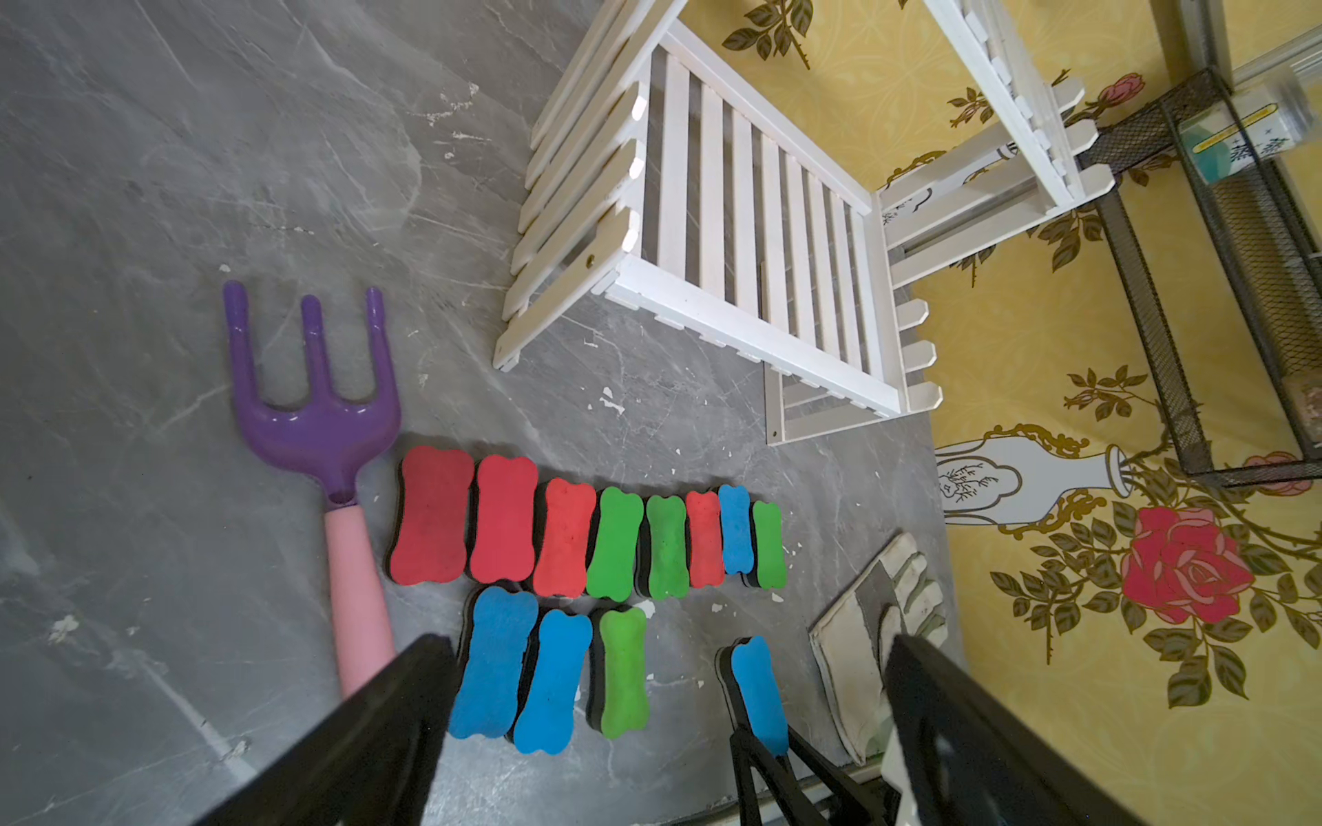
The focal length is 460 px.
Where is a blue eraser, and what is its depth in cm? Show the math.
Pixel: (484, 712)
Opposite edges: (467, 659), (521, 671)
Span in the image = sqrt((521 - 467)^2 + (671 - 659)^2) = 55 px
Physical span ≈ 3.2 cm
Depth = focal length * physical span / span in the image = 460 * 3.2 / 55 = 26.8 cm
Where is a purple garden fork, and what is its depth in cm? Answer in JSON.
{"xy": [319, 440], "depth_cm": 24.7}
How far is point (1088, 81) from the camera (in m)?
0.609
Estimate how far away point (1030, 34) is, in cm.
56.1
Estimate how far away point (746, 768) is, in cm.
29.7
